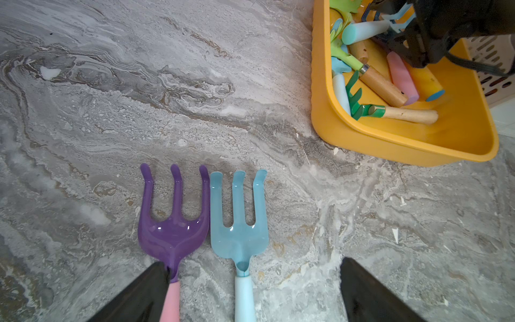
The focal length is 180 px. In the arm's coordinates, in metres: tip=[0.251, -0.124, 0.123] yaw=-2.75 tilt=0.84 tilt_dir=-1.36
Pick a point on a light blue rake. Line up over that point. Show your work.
Light blue rake: at (239, 237)
Spot straight below the gripper: (233, 251)
Error right in the picture ≈ 0.005 m
Error up in the picture ≈ 0.013 m
Picture right, in the arm's axes = (cos(yaw), sin(yaw)) = (cos(-2.75), sin(-2.75)) = (-0.924, -0.382)
Picture up, in the arm's axes = (-sin(yaw), cos(yaw)) = (0.382, -0.924)
Move = error right · picture right + error up · picture up = 0.005 · (-0.924, -0.382) + 0.013 · (0.382, -0.924) = (0.000, -0.014) m
Target = tip + move = (0.251, -0.124) + (0.000, -0.014) = (0.251, -0.138) m
Length of the move = √(0.000² + (-0.014)²) = 0.014 m
Lined up before moving (within 0.02 m)? 0.014 < 0.02, so yes
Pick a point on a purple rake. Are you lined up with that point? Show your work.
Purple rake: at (172, 237)
Spot straight below the gripper: (233, 251)
Error right in the picture ≈ -0.062 m
Error up in the picture ≈ 0.014 m
Picture right, in the arm's axes = (cos(yaw), sin(yaw)) = (cos(-2.75), sin(-2.75)) = (-0.924, -0.382)
Picture up, in the arm's axes = (-sin(yaw), cos(yaw)) = (0.382, -0.924)
Move = error right · picture right + error up · picture up = -0.062 · (-0.924, -0.382) + 0.014 · (0.382, -0.924) = (0.063, 0.011) m
Target = tip + move = (0.251, -0.124) + (0.063, 0.011) = (0.314, -0.113) m
Length of the move = √(0.063² + 0.011²) = 0.064 m
Lined up (within 0.02 m)? 0.064 ≥ 0.02, so no
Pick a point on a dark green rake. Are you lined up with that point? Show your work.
Dark green rake: at (355, 97)
Spot straight below the gripper: (233, 251)
Error right in the picture ≈ 0.179 m
Error up in the picture ≈ 0.200 m
Picture right, in the arm's axes = (cos(yaw), sin(yaw)) = (cos(-2.75), sin(-2.75)) = (-0.924, -0.382)
Picture up, in the arm's axes = (-sin(yaw), cos(yaw)) = (0.382, -0.924)
Move = error right · picture right + error up · picture up = 0.179 · (-0.924, -0.382) + 0.200 · (0.382, -0.924) = (-0.089, -0.253) m
Target = tip + move = (0.251, -0.124) + (-0.089, -0.253) = (0.162, -0.377) m
Length of the move = √((-0.089)² + (-0.253)²) = 0.268 m
Lined up (within 0.02 m)? 0.268 ≥ 0.02, so no
